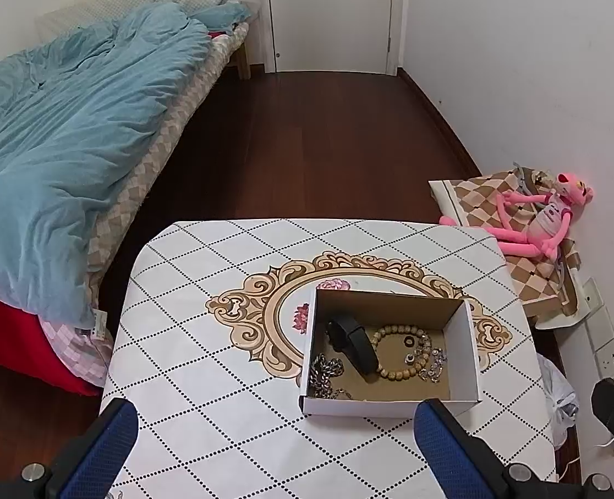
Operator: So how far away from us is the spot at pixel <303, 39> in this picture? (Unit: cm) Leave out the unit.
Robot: 201.7
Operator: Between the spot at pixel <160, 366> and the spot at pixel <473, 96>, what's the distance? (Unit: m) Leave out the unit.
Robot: 1.523
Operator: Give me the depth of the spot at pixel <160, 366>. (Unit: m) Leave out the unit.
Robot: 0.365
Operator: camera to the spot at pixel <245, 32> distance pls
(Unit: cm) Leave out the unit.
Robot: 159.0
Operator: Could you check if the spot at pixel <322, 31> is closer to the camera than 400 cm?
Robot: Yes.
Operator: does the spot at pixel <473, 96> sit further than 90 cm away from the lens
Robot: Yes.
